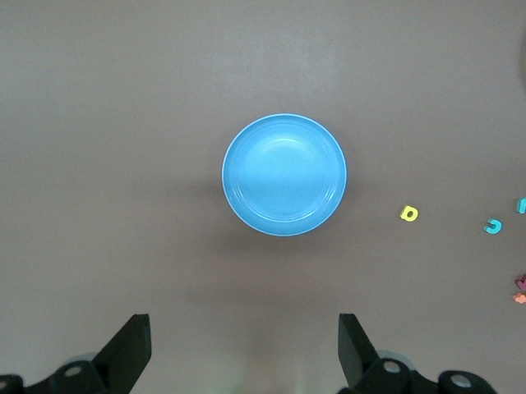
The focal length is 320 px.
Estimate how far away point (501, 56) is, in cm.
47.2
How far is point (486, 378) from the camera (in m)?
0.61
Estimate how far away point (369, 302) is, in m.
0.58
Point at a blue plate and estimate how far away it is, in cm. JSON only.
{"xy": [283, 164], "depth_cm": 51.9}
